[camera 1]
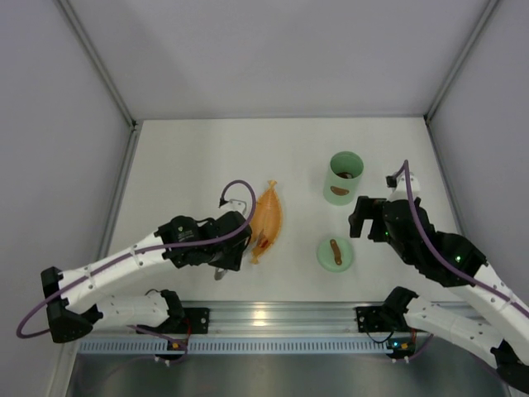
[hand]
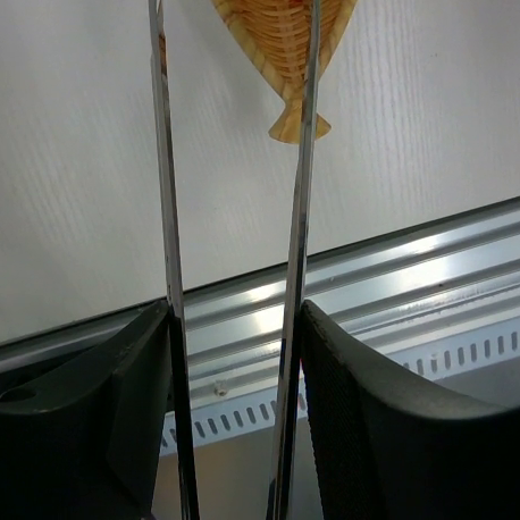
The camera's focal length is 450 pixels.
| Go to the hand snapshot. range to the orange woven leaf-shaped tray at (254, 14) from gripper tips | 6.5 inches |
